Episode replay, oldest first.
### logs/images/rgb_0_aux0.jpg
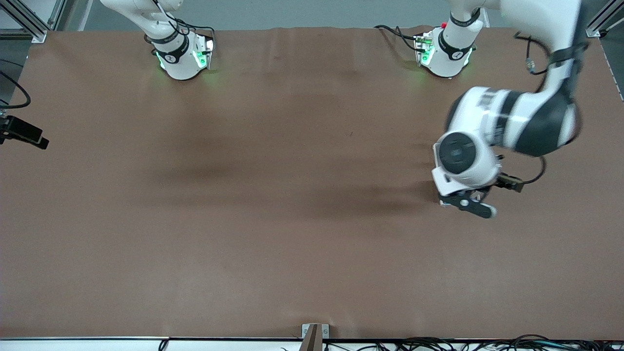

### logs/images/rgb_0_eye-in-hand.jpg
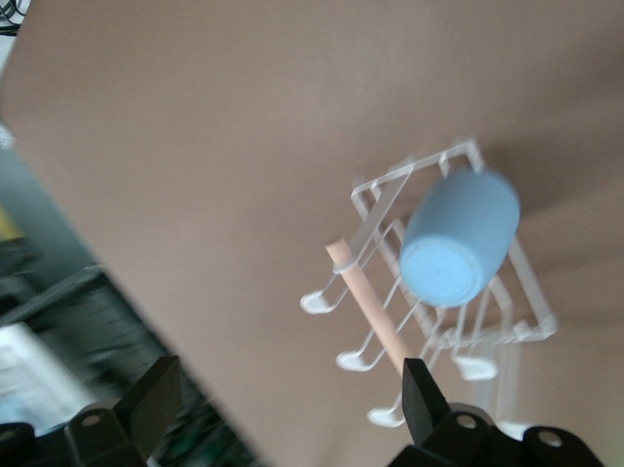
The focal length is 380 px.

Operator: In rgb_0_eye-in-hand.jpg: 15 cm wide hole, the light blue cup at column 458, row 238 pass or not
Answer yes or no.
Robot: yes
